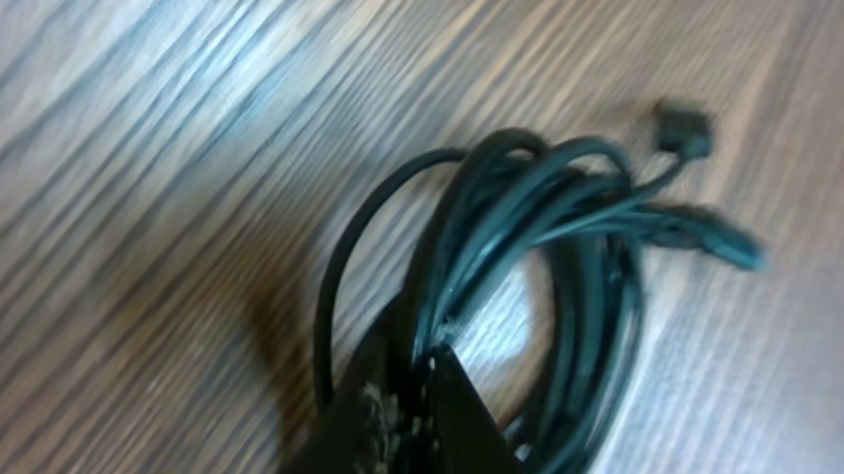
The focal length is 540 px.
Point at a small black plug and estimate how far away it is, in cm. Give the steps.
Position in the image: (685, 123)
Edges: (683, 103), (683, 157)
Apparent span = 157 - 103 = 54 px
Real span ≈ 1.8 cm
Depth = focal length × real span / apparent span = 540 × 1.8 / 54 = 18.0 cm
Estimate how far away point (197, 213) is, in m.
0.133
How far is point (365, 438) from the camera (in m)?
0.061
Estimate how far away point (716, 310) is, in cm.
18.1
